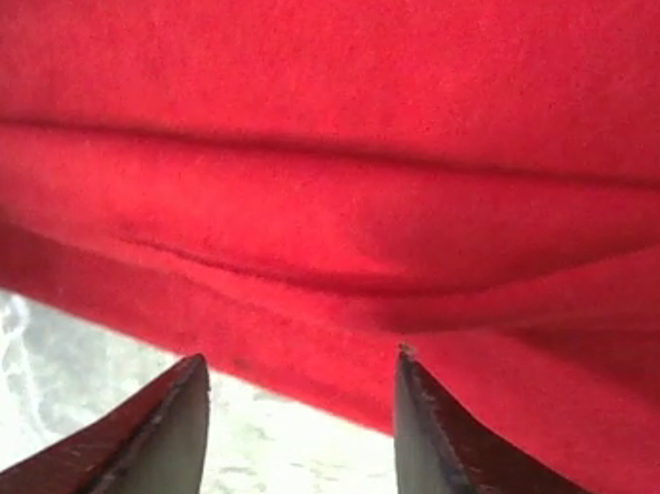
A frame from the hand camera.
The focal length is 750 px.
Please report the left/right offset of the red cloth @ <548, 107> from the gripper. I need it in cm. 4.4 cm to the right
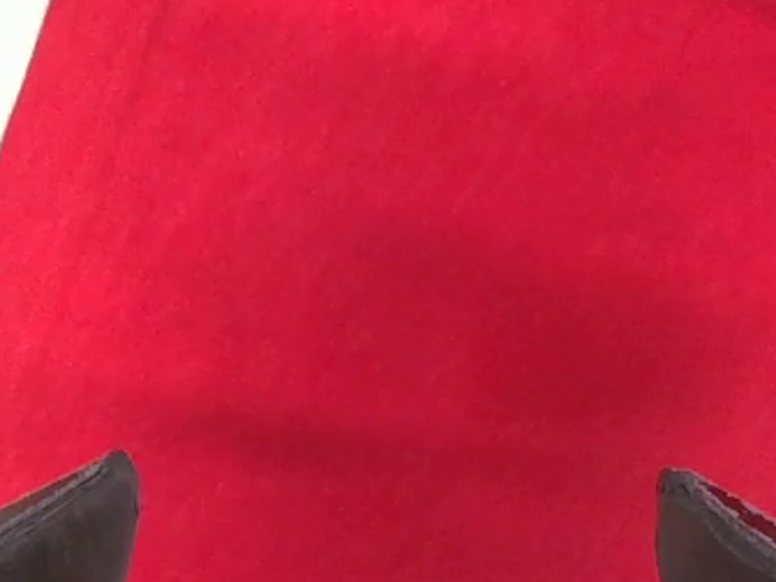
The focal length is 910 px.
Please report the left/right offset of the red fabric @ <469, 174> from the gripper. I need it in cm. 1.5 cm to the right
